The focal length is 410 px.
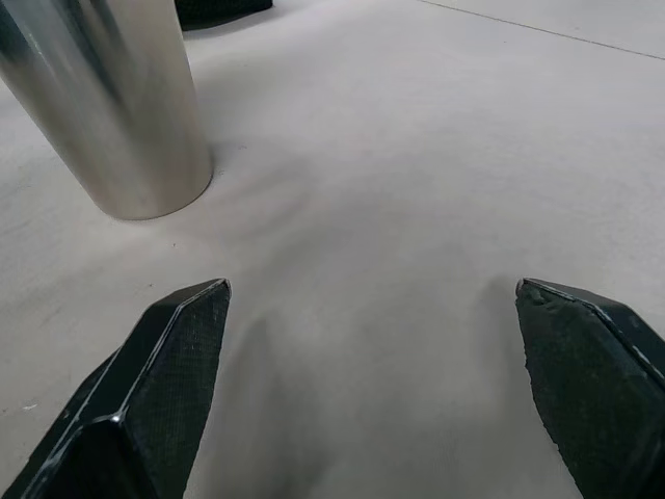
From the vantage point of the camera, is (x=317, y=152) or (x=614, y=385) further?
(x=317, y=152)

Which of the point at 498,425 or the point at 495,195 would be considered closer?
the point at 498,425

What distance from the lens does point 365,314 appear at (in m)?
0.120

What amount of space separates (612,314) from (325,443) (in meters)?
0.066

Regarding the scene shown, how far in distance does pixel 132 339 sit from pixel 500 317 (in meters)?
0.095

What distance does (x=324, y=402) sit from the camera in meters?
0.102

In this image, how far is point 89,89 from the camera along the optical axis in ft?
0.388

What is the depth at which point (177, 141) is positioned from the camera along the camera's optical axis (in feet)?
0.471

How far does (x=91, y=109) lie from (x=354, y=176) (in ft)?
0.311

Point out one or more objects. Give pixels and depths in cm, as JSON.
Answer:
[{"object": "cup", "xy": [109, 105], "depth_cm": 12.3}]

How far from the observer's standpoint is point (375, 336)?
11.5cm

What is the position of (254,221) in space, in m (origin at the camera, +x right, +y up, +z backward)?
(-0.028, 0.010, -0.153)

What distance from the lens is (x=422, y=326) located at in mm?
116

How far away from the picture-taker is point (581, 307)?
7.4 centimetres

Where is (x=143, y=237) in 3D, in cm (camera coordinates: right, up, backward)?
(-6.9, 0.5, -15.2)

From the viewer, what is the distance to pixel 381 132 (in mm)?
187

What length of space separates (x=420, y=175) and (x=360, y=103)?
0.065 m
